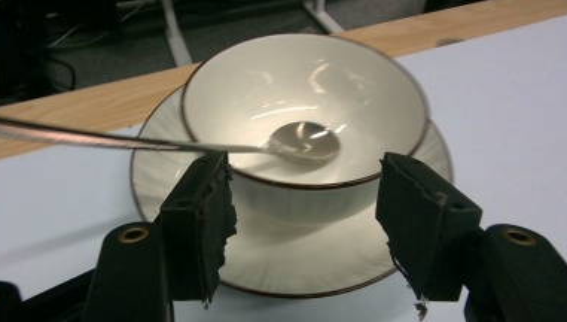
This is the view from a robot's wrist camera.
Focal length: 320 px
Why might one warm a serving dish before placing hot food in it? A warmed dish helps the food stay hot for longer.
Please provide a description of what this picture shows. A cream bowl with a metal spoon in it rests on a matching saucer on a white surface, with the two dark jaws of a gripper in the foreground.
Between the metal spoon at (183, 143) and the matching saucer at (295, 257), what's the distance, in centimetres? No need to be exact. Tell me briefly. Estimated: 9cm.
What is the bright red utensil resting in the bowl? The utensil is a spoon, but it is silver-coloured metal rather than bright red.
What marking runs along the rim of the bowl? A thin dark line runs along the rim.
